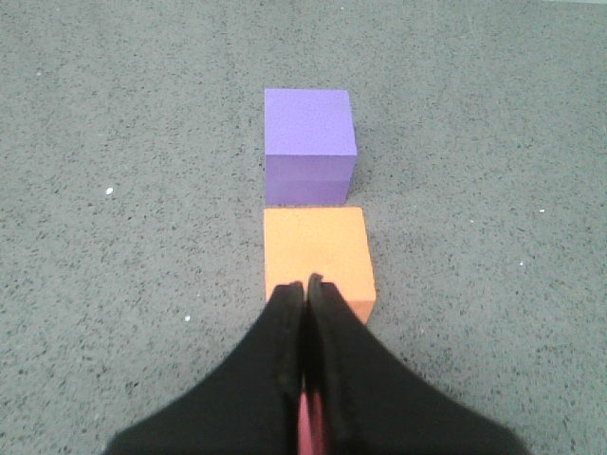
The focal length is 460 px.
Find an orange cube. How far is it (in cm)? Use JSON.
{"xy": [321, 241], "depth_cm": 26.7}
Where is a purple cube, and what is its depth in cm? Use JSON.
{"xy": [310, 144], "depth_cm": 30.8}
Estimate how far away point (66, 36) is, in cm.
44.0
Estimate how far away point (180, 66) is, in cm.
42.8
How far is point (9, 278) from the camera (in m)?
0.31
